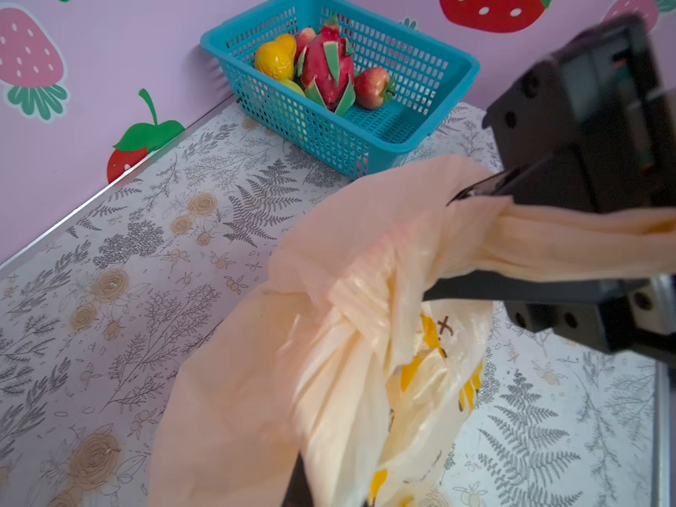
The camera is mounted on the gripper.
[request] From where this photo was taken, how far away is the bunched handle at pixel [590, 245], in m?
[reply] 0.079
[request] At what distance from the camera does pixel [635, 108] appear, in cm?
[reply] 8.7
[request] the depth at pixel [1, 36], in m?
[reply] 0.276
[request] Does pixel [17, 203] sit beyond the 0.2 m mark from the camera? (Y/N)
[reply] Y
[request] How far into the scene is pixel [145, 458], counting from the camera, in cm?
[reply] 25.1
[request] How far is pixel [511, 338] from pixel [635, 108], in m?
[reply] 0.319
